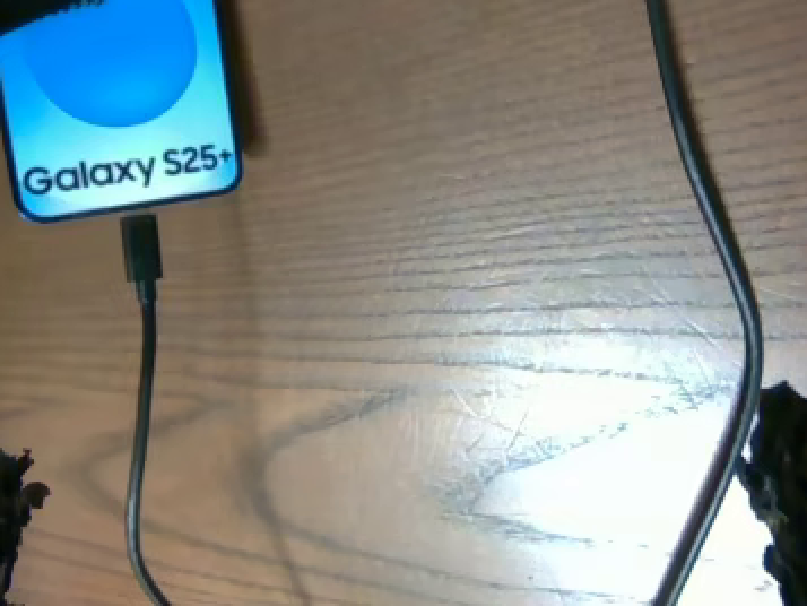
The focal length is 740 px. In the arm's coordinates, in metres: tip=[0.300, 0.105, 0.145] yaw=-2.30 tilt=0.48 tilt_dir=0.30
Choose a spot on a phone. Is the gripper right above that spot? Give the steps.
Phone: pixel (114, 91)
Spot straight below the gripper: (557, 241)
Error right in the image ~ -0.138 m
Error up in the image ~ 0.047 m
Image right, in the arm's axes = (cos(yaw), sin(yaw)) = (cos(-2.30), sin(-2.30)) = (-0.666, -0.746)
Image up, in the arm's axes = (-sin(yaw), cos(yaw)) = (0.746, -0.666)
Move = error right * image right + error up * image up = -0.138 * (-0.666, -0.746) + 0.047 * (0.746, -0.666) = (0.127, 0.072) m
Goal = tip + move = (0.300, 0.105) + (0.127, 0.072) = (0.427, 0.177) m
Distance to move = sqrt(0.127**2 + 0.072**2) = 0.146 m
Lined up (within 0.02 m)? 0.146 >= 0.02, so no
